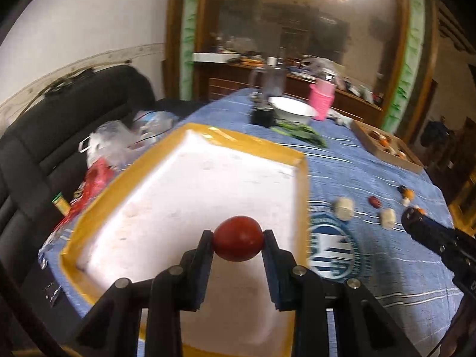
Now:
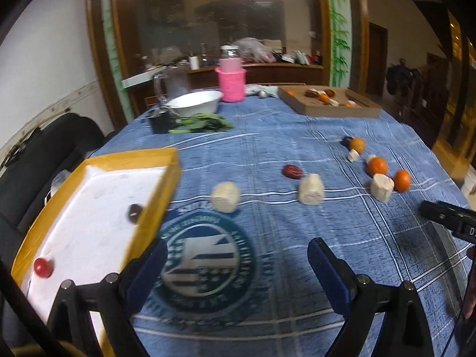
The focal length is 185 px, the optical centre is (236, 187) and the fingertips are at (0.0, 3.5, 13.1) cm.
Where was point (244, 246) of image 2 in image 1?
[356, 247]
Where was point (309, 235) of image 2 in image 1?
[386, 248]
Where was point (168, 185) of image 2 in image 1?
[304, 186]
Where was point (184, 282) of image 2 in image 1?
[322, 267]
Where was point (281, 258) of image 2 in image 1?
[375, 259]
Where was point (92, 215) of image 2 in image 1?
[205, 187]
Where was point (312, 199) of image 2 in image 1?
[389, 226]
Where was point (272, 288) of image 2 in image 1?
[371, 277]
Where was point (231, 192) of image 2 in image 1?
[352, 206]
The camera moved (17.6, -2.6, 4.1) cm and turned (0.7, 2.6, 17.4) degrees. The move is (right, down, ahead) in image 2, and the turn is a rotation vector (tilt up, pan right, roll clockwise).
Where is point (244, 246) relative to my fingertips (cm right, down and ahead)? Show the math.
In image 1: (356, 247)
Lens distortion: too large to triangulate
Depth by eye ≈ 18.6 cm
Right of the camera ≈ 0.8 cm
Down from the camera ≈ 6.1 cm
From the fingertips = (right, down, depth) − fingertips = (0.8, 6.1, 18.6) − (0.0, 3.5, 13.1) = (0.8, 2.6, 5.5) cm
Would closing now pinch that exact spot? no
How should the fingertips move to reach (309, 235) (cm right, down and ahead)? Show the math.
In image 1: (386, 248)
Lens distortion: too large to triangulate
Depth by eye ≈ 18.7 cm
Right of the camera ≈ 8.0 cm
Down from the camera ≈ 5.2 cm
From the fingertips = (right, down, depth) − fingertips = (8.0, 5.2, 18.7) − (0.0, 3.5, 13.1) = (8.0, 1.7, 5.6) cm
Would closing now pinch that exact spot? no
